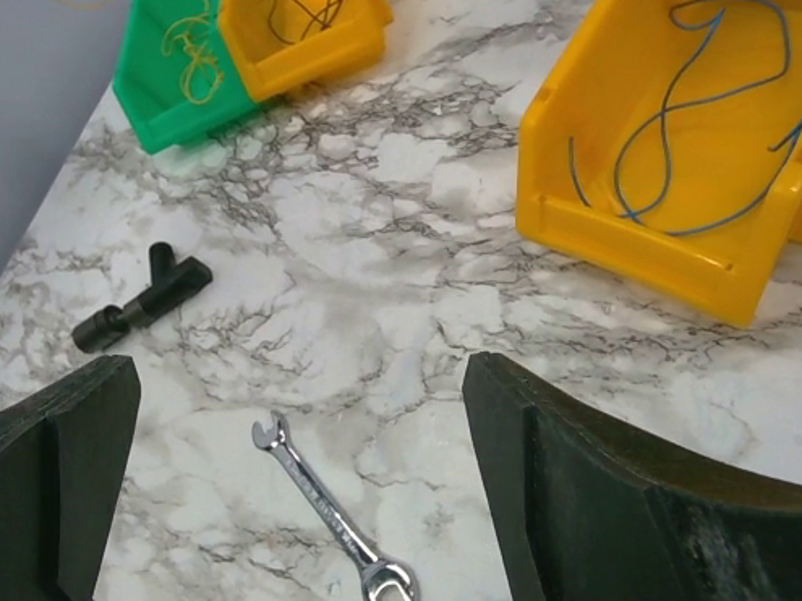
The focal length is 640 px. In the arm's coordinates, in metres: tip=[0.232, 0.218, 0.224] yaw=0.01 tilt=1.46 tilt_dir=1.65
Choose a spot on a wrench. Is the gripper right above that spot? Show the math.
Wrench: at (383, 574)
Going straight down, the gripper lands at: (543, 528)
Offset right in the picture ≈ -0.085 m
Offset up in the picture ≈ -0.013 m
Picture right, in the arm's axes = (cos(yaw), sin(yaw)) = (cos(0.01), sin(0.01)) = (1.000, 0.010)
Picture up, in the arm's axes = (-sin(yaw), cos(yaw)) = (-0.010, 1.000)
Move = offset right * picture right + offset up * picture up = -0.085 * (1.000, 0.010) + (-0.013) * (-0.010, 1.000) = (-0.085, -0.014) m
Goal = tip + move = (0.232, 0.218) + (-0.085, -0.014) = (0.147, 0.204) m
Distance to move = sqrt((-0.085)^2 + (-0.014)^2) = 0.086 m
Lined up (within 0.02 m)? 0.086 >= 0.02, so no
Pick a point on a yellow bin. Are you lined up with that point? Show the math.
Yellow bin: at (694, 222)
Going straight down, the gripper lands at: (543, 528)
Offset right in the picture ≈ 0.104 m
Offset up in the picture ≈ 0.133 m
Picture right, in the arm's axes = (cos(yaw), sin(yaw)) = (cos(0.01), sin(0.01)) = (1.000, 0.010)
Picture up, in the arm's axes = (-sin(yaw), cos(yaw)) = (-0.010, 1.000)
Move = offset right * picture right + offset up * picture up = 0.104 * (1.000, 0.010) + 0.133 * (-0.010, 1.000) = (0.103, 0.134) m
Goal = tip + move = (0.232, 0.218) + (0.103, 0.134) = (0.335, 0.352) m
Distance to move = sqrt(0.103^2 + 0.134^2) = 0.169 m
Lined up (within 0.02 m)? 0.169 >= 0.02, so no
